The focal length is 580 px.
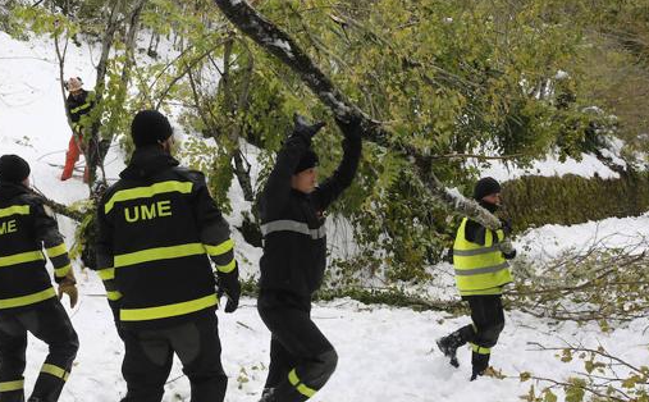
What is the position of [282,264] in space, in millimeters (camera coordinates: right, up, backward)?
(-249, -374, -3408)

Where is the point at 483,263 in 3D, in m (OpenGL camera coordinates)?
(1.30, -0.51, -4.76)

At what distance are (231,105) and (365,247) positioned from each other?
331 centimetres

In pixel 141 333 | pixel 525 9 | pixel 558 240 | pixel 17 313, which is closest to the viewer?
pixel 141 333

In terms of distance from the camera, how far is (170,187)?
2899mm

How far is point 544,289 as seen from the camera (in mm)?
6889

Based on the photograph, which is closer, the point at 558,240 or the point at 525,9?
the point at 525,9

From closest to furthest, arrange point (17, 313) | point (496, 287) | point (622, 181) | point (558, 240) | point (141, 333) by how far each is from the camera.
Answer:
point (141, 333) < point (17, 313) < point (496, 287) < point (558, 240) < point (622, 181)

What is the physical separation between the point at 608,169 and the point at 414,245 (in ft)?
37.6

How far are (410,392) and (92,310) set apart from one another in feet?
12.2

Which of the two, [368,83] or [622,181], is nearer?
[368,83]

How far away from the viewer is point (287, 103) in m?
5.24

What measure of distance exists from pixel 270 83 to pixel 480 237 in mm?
2623

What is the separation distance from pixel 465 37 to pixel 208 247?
4.57 m

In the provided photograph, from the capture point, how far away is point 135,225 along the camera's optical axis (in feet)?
9.50

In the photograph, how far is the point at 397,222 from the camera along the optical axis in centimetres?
973

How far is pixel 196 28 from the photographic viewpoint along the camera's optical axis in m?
6.52

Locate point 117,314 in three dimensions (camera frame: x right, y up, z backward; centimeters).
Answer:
(-121, -66, -337)

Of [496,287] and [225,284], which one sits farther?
[496,287]

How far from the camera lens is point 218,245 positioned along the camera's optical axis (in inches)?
116

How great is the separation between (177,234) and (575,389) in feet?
8.98

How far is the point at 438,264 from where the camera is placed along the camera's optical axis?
1089 cm

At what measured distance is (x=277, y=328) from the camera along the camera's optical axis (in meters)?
3.40
